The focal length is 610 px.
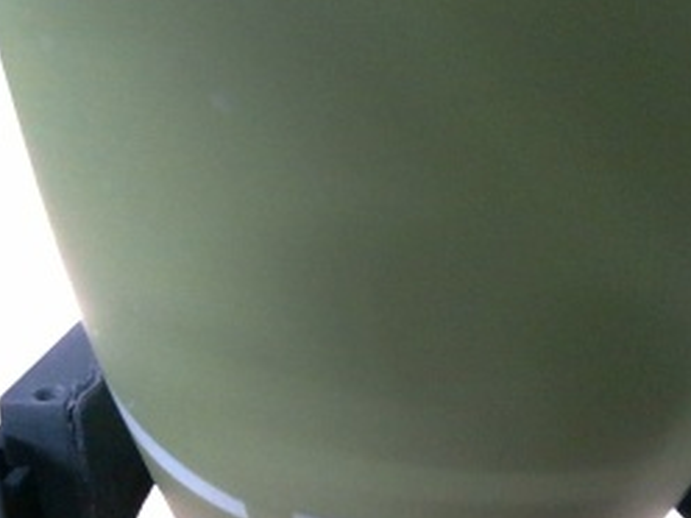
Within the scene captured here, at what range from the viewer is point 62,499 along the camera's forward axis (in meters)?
0.073

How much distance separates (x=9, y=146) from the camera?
1.341ft

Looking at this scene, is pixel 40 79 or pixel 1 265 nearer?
pixel 40 79

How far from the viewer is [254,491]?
0.060 metres

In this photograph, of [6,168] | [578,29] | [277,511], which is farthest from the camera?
[6,168]

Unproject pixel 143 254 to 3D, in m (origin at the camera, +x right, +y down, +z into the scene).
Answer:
(-0.016, 0.000, 0.048)

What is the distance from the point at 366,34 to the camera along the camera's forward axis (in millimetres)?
35

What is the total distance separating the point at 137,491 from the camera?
84 mm

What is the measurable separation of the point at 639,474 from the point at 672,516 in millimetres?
156

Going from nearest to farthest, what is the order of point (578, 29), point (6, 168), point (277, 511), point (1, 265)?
1. point (578, 29)
2. point (277, 511)
3. point (1, 265)
4. point (6, 168)

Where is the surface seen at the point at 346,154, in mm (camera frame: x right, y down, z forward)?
(0, -7, 39)

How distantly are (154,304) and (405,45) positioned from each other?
30 millimetres

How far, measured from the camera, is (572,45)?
0.114 ft

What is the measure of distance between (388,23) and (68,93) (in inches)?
0.96

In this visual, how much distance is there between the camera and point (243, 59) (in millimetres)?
38

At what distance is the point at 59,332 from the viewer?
0.273 metres

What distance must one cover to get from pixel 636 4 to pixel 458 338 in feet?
0.080

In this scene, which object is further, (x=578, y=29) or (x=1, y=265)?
(x=1, y=265)

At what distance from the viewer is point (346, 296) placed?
0.045m

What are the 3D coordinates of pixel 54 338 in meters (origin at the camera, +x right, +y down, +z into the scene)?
(-0.131, 0.036, 0.270)

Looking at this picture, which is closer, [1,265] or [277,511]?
[277,511]

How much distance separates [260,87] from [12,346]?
0.912ft

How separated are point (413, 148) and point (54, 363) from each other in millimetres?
60
